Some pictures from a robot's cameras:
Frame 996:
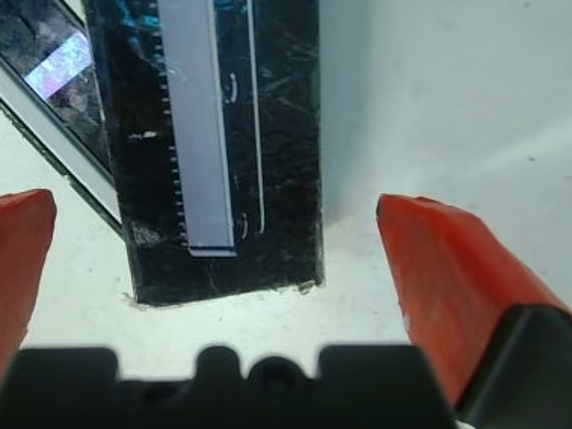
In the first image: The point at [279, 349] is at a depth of 17 centimetres.
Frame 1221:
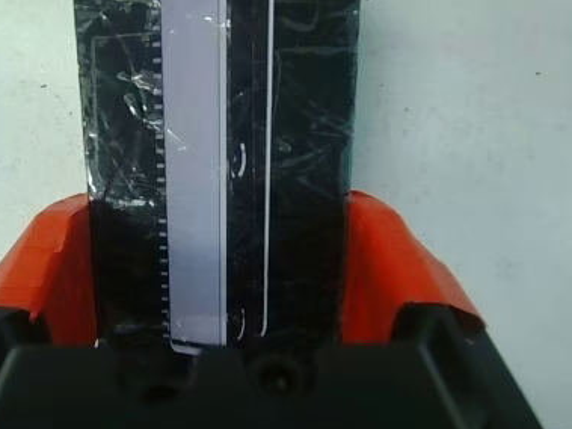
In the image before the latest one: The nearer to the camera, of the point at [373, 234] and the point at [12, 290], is the point at [12, 290].
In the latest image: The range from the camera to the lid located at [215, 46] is 10 centimetres.
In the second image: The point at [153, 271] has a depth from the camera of 11 centimetres.
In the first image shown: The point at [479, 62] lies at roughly 13 centimetres from the camera.
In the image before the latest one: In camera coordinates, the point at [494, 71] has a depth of 13 centimetres.
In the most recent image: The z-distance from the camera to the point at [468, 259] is 15 centimetres.
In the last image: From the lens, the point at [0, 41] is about 14 centimetres away.
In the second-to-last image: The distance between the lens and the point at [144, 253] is 12 centimetres.
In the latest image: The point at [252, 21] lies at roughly 10 centimetres from the camera.
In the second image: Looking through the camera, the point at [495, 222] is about 16 centimetres away.
